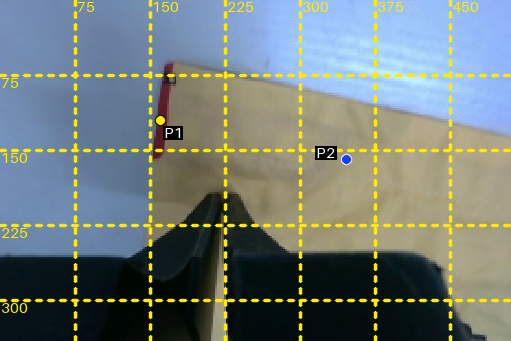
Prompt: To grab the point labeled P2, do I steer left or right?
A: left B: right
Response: B

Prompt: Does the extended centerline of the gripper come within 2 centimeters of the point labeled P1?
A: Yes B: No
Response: B

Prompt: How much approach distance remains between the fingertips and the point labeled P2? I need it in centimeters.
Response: 0.6 centimeters

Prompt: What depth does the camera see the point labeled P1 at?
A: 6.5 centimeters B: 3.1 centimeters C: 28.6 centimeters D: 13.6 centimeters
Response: D

